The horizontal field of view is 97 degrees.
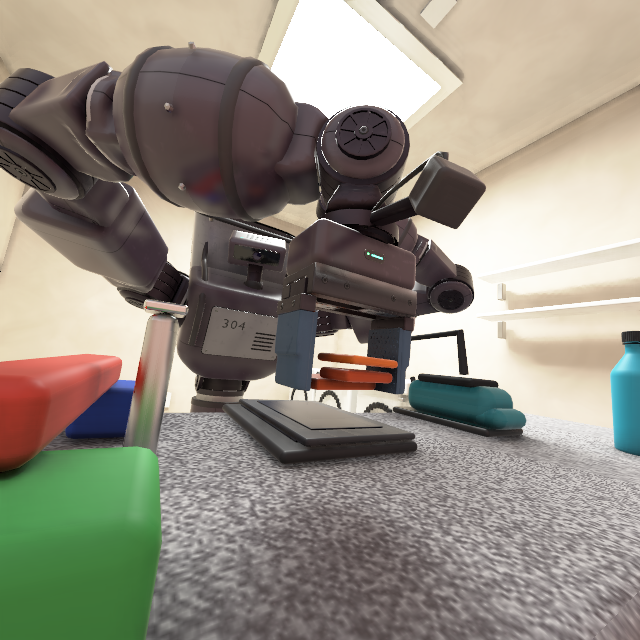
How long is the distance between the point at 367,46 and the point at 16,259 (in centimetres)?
351.5

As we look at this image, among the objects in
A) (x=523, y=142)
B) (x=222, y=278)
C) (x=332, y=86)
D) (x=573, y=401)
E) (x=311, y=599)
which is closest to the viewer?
(x=311, y=599)

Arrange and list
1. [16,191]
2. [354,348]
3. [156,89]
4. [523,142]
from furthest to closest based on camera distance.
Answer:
[354,348]
[16,191]
[523,142]
[156,89]

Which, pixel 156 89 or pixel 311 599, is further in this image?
pixel 156 89

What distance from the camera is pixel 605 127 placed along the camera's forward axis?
6.522ft

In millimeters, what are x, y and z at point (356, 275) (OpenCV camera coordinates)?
(25, -31, 196)

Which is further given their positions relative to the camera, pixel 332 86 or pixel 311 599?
pixel 332 86

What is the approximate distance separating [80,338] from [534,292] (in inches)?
165.53

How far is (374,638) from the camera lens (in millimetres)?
99

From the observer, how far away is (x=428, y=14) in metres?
1.600

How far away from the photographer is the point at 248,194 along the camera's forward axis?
0.227 metres

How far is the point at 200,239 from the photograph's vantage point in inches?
30.08

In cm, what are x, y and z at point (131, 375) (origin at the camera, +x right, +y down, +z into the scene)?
(-205.6, 60.5, 306.5)

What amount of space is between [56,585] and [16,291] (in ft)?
12.649

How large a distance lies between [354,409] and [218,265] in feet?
6.739

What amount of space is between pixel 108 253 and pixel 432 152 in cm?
296.2

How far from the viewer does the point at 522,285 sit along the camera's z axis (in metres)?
2.284

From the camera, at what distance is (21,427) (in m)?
0.086

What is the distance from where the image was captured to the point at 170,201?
261 millimetres

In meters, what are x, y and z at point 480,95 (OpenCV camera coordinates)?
(1.169, -1.635, 2.046)

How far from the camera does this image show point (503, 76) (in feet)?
6.245

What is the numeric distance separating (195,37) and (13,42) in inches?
54.07

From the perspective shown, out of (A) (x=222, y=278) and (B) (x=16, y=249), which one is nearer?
(A) (x=222, y=278)
